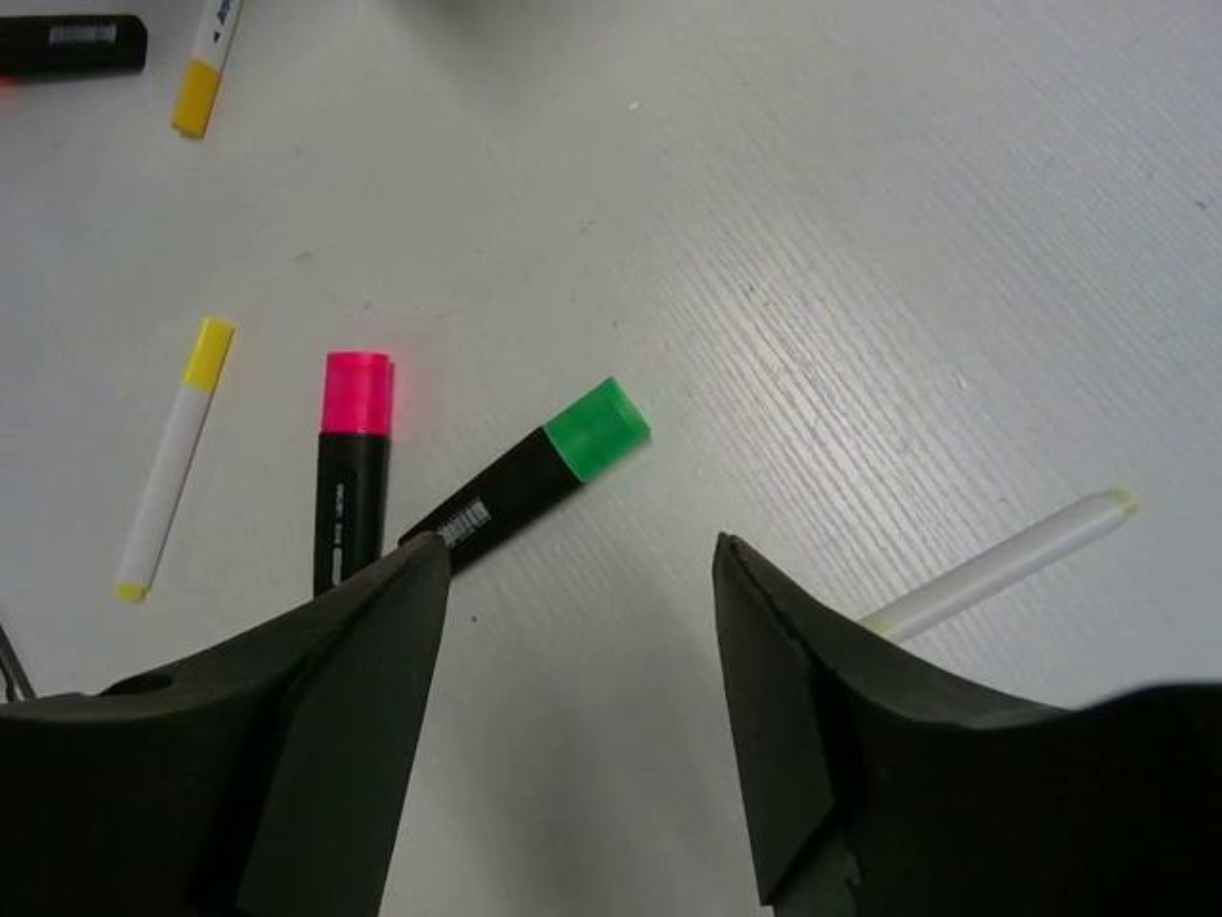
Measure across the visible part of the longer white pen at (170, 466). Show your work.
Actual size ≈ 12.2 cm
Endpoints: (128, 598), (218, 320)
Size in pixels = √((218 - 128)² + (598 - 320)²) = 292 px
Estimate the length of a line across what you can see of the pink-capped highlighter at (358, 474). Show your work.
Actual size ≈ 2.6 cm
Endpoints: (318, 472), (387, 476)
Size in pixels = √((387 - 318)² + (476 - 472)²) = 69 px
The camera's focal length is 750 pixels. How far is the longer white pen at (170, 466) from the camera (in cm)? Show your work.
Depth = focal length × actual size / size in pixels = 750 × 12.2 / 292 = 31.3 cm
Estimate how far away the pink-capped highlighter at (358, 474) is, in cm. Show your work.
Depth = focal length × actual size / size in pixels = 750 × 2.6 / 69 = 28.3 cm
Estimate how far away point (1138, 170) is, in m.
0.27
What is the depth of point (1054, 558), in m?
0.26
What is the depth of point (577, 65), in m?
0.31
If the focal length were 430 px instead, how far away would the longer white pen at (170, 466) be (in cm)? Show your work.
Depth = focal length × actual size / size in pixels = 430 × 12.2 / 292 = 18.0 cm
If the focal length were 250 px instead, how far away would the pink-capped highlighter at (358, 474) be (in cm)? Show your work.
Depth = focal length × actual size / size in pixels = 250 × 2.6 / 69 = 9.4 cm
